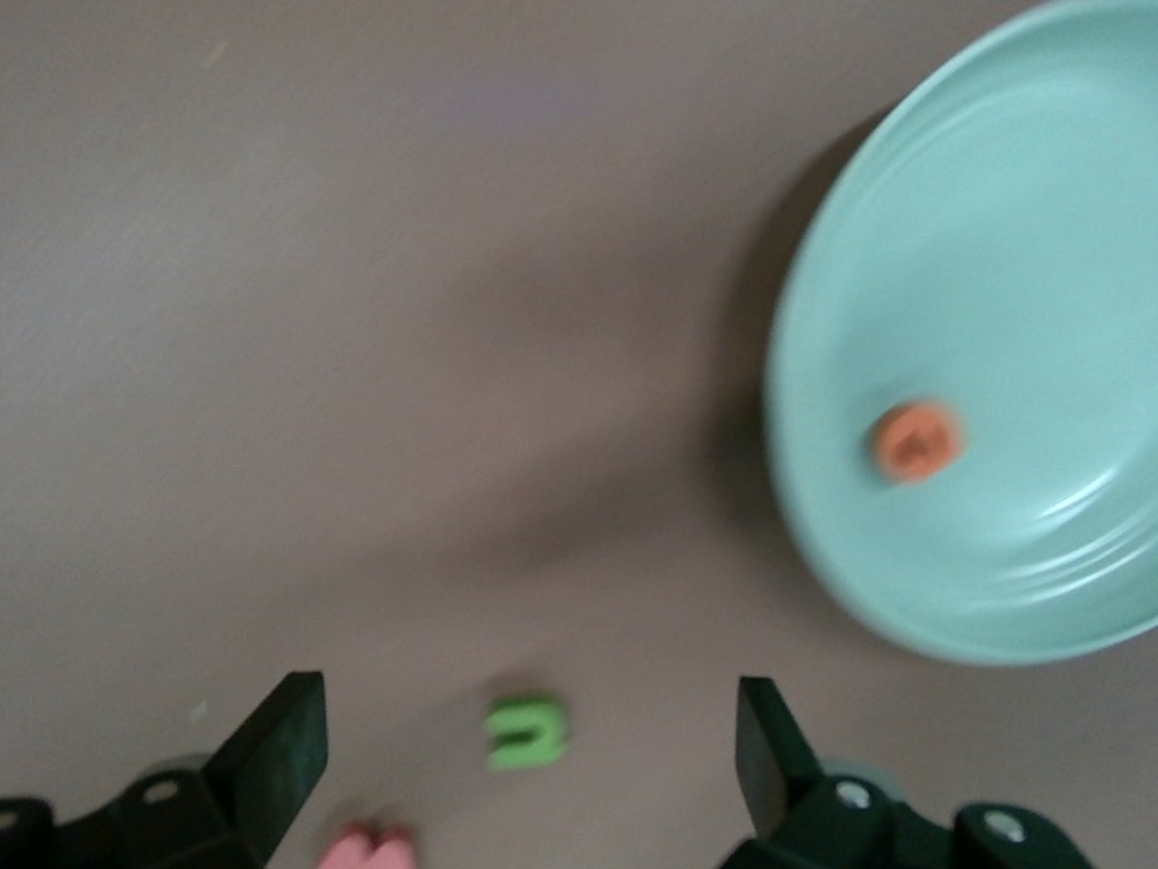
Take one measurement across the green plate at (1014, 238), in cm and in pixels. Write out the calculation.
True size: about 18.5 cm
Edge pixels: (960, 53), (960, 659)
Size in the image = 659 - 53 = 606 px
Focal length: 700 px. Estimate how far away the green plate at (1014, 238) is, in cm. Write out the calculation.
Depth = focal length * true size / size in the image = 700 * 18.5 / 606 = 21.4 cm
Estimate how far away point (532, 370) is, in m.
0.21
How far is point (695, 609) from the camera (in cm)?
24.1
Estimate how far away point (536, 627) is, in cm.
23.6
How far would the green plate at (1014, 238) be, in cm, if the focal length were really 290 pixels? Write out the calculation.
Depth = focal length * true size / size in the image = 290 * 18.5 / 606 = 8.9 cm
